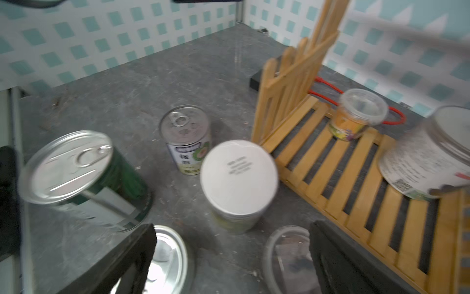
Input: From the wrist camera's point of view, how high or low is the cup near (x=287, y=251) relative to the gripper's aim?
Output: down 0.088 m
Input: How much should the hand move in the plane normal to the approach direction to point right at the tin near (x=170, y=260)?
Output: left 0.063 m, down 0.087 m
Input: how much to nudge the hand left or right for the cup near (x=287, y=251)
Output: right 0.059 m
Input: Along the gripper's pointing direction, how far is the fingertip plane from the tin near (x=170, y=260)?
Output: approximately 0.037 m
